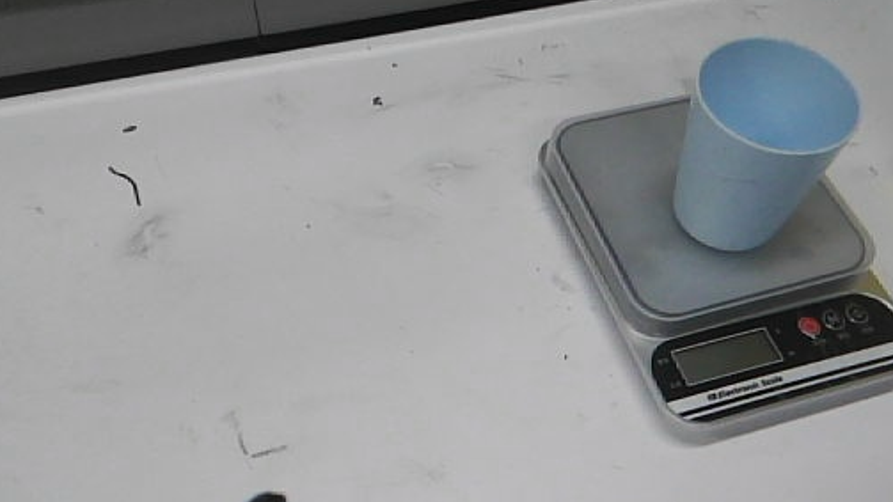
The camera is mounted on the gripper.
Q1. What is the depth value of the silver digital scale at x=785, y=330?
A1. 44.7 cm

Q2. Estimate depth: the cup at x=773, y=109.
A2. 43.5 cm

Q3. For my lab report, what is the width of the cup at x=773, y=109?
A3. 7.0 cm

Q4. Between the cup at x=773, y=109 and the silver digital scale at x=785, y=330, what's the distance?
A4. 11.1 cm

